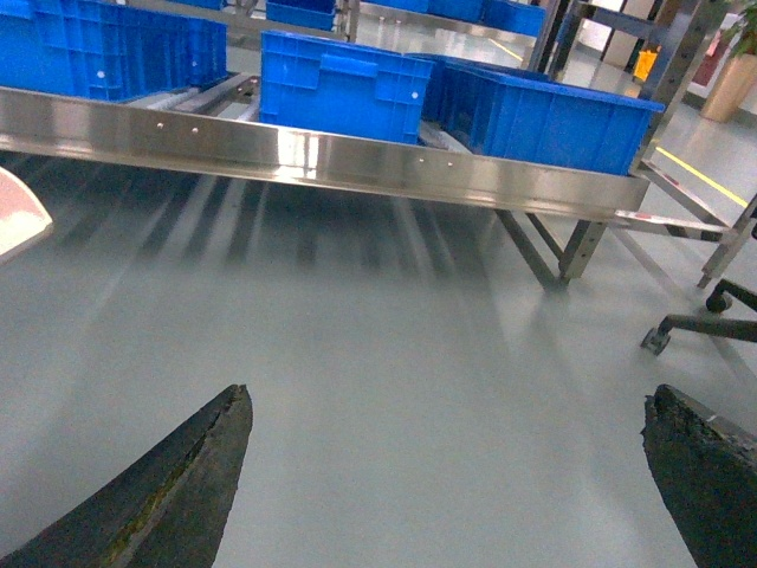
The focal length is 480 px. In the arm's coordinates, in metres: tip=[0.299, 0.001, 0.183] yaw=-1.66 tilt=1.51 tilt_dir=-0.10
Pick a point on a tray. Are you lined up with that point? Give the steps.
Tray: at (18, 213)
Spot straight below the gripper: below the picture
Error right in the picture ≈ -0.222 m
Error up in the picture ≈ 0.185 m
Picture right, in the arm's axes = (cos(yaw), sin(yaw)) = (cos(-1.66), sin(-1.66)) = (-0.089, -0.996)
Picture up, in the arm's axes = (-sin(yaw), cos(yaw)) = (0.996, -0.089)
Move = error right · picture right + error up · picture up = -0.222 · (-0.089, -0.996) + 0.185 · (0.996, -0.089) = (0.204, 0.205) m
Target = tip + move = (0.299, 0.001) + (0.204, 0.205) = (0.503, 0.206) m
Distance to move = √(0.204² + 0.205²) = 0.289 m
Lined up (within 0.02 m)? 0.289 ≥ 0.02, so no
